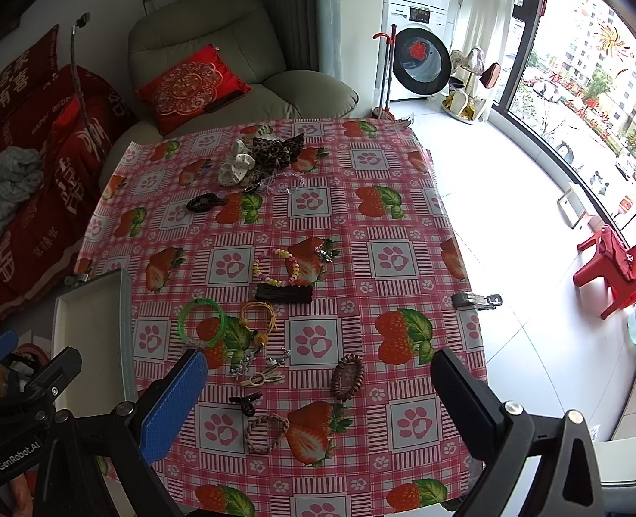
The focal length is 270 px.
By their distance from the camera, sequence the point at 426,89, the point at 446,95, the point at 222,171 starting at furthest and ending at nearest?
the point at 446,95 → the point at 426,89 → the point at 222,171

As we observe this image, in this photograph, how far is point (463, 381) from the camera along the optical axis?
0.254 feet

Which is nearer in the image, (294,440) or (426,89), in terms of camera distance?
(294,440)

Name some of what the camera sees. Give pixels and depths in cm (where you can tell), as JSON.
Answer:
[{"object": "black hair clip", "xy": [285, 293], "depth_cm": 37.0}, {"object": "braided bracelet", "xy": [265, 433]}, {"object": "green bangle", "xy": [202, 323]}, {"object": "strawberry tablecloth", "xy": [368, 207], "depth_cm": 45.9}, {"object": "brown coiled band", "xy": [347, 377]}, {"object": "yellow cord bracelet", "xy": [260, 314]}]

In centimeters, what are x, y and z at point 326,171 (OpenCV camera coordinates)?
(1.7, -17.2, 50.5)

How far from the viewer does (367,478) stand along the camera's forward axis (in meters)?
0.242

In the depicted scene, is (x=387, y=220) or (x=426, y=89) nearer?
(x=387, y=220)

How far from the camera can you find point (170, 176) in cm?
52.9

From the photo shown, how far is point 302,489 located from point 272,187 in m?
0.496

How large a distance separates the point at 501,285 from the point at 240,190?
3.766 ft

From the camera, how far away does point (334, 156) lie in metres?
0.531

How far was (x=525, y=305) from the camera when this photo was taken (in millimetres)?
950

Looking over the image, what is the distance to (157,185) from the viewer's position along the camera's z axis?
519 millimetres

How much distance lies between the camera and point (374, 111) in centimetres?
138.0

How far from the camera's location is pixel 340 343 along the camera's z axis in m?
0.339

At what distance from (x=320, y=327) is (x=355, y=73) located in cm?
131.3

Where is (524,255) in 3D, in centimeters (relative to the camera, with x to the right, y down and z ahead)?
(108.9, -3.9, 108.7)

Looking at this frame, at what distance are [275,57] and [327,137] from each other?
92.5cm
